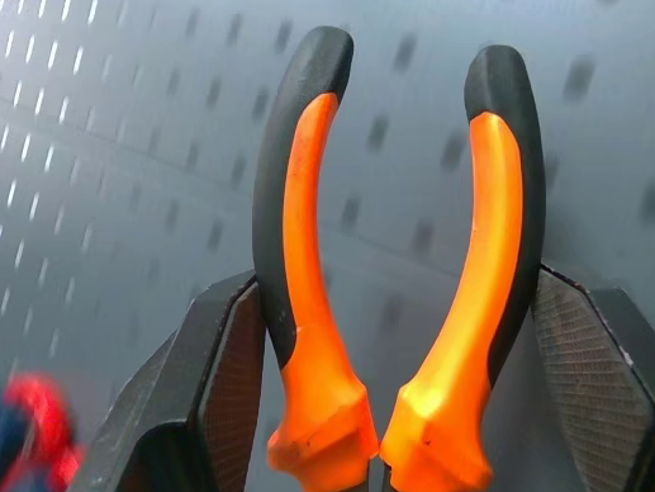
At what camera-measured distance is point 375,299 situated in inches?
5.38

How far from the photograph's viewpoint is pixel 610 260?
10.9 centimetres

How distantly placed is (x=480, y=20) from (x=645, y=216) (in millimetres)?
65

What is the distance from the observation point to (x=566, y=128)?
4.58 inches

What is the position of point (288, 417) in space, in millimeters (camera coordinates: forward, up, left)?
(86, -29, 7)

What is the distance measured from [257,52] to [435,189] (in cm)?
7.9

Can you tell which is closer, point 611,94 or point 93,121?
point 611,94

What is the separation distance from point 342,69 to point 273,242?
3.4 centimetres

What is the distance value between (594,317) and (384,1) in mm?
112

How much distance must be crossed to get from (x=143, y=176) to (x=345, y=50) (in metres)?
0.120

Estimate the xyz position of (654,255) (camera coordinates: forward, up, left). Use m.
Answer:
(0.105, -0.002, -0.071)

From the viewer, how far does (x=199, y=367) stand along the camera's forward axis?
0.068 metres

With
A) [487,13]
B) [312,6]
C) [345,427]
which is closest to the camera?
[345,427]

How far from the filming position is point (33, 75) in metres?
0.229

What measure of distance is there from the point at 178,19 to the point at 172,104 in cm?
3.2

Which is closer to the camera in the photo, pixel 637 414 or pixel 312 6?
pixel 637 414

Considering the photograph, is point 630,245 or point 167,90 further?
point 167,90

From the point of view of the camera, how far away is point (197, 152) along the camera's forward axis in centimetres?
17.5

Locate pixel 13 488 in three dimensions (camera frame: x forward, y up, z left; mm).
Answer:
(174, -82, 106)

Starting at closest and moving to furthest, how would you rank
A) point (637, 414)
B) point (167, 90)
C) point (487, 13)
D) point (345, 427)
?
1. point (637, 414)
2. point (345, 427)
3. point (487, 13)
4. point (167, 90)

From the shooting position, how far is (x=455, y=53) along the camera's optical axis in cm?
13.2

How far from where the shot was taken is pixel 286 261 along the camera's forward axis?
0.086 meters

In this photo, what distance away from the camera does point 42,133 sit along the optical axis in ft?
0.730
